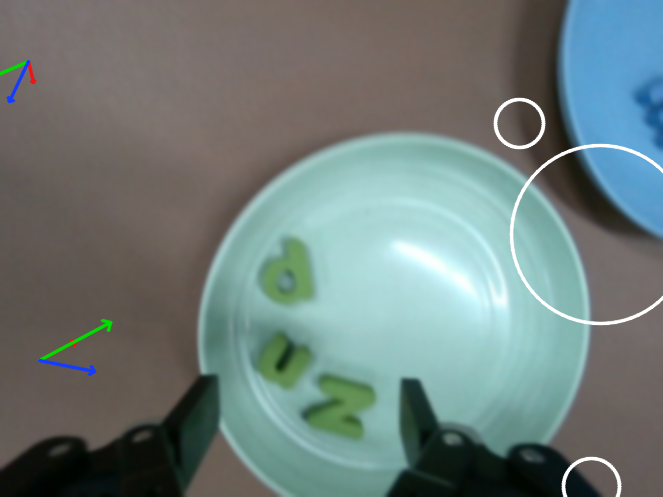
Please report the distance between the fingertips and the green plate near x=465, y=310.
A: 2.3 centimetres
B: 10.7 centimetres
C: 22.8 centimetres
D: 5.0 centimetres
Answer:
B
